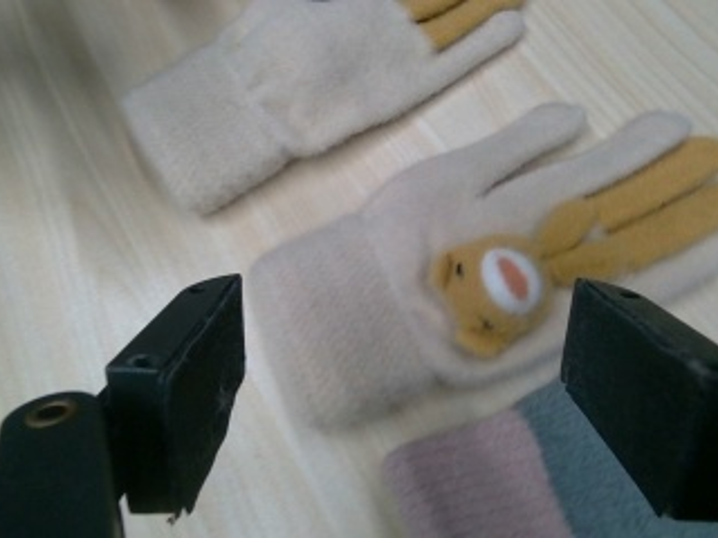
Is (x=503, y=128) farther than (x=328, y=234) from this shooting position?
Yes

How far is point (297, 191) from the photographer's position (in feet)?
0.727

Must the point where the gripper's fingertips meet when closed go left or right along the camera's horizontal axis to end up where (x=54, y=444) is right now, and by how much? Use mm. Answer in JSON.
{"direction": "left", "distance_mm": 42}

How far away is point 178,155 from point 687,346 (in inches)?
7.71

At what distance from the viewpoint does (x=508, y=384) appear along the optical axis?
18.6 centimetres

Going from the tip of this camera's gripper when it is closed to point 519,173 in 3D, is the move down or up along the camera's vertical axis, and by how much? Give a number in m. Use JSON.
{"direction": "up", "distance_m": 0.049}

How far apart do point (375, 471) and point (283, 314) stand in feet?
0.220

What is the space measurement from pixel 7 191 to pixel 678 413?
279 millimetres

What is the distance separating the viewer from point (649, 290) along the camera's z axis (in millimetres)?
193

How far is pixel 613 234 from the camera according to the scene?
19.1 cm

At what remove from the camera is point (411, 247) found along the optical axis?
0.191m

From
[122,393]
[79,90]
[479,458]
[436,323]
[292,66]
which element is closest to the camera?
[122,393]

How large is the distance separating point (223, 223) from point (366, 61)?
0.321 feet

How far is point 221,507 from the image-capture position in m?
0.179

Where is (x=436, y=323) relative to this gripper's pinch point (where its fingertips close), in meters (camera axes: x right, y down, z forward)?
(0.020, 0.014, 0.069)

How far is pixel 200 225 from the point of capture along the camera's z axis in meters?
0.220

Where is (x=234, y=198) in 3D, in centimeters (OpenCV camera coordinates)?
(-5.5, -3.1, 21.6)

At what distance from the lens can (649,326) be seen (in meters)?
0.077

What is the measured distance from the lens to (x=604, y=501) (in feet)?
0.521

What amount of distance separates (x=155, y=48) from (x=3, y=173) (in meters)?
0.100

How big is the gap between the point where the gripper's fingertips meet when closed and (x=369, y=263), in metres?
0.078

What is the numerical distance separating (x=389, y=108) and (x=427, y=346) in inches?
4.38

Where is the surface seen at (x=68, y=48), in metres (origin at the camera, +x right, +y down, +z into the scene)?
(-0.159, -0.121, 0.264)

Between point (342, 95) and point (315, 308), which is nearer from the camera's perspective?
point (315, 308)

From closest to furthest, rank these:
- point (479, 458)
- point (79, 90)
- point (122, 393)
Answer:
point (122, 393) → point (479, 458) → point (79, 90)

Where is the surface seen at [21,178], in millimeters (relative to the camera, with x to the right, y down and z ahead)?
(-166, -45, 237)

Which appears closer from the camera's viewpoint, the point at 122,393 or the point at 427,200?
the point at 122,393
